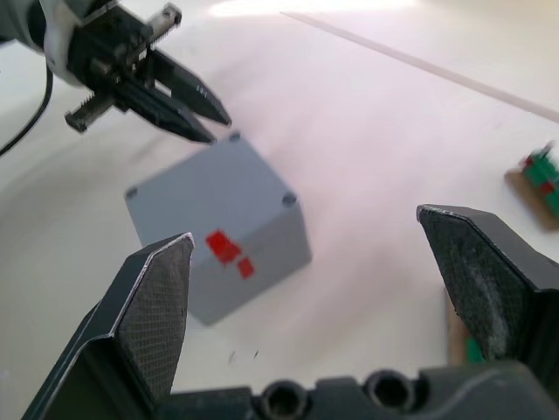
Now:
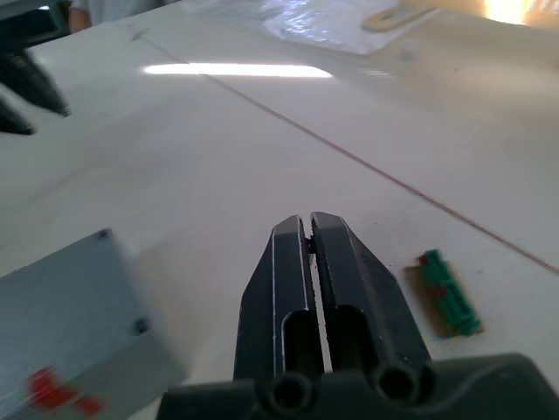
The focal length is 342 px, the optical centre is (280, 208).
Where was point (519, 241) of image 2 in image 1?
out of view
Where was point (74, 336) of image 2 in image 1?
[240, 208]
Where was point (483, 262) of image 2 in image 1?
out of view
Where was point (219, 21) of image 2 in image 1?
out of view
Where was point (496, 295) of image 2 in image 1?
out of view
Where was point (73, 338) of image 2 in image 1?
[239, 209]
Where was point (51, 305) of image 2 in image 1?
[214, 189]
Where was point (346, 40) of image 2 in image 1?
out of view
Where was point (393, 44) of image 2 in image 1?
out of view
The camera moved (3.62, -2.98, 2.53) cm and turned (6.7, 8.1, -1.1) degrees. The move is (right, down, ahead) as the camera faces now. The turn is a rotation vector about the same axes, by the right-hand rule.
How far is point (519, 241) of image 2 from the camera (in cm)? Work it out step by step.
In image 1: out of view, so can't triangulate
Estimated depth ≈ 22.3 cm
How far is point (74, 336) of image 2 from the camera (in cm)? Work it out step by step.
In image 1: (240, 208)
Lens distortion: small
Corrected for the turn = (240, 208) rotated by (-6.7, -8.1, 1.1) degrees = (189, 248)
Shift in x = 189 - 74 = 115 px
Pixels from centre = 189 - 280 = -91 px
Depth = (focal length * move right - pixels from centre * move ahead) / shift = (342 * 3.62 - (-91) * 2.53) / 115 = (1238.04 - (-230.23)) / 115 = 1468.27 / 115 = 12.8 cm
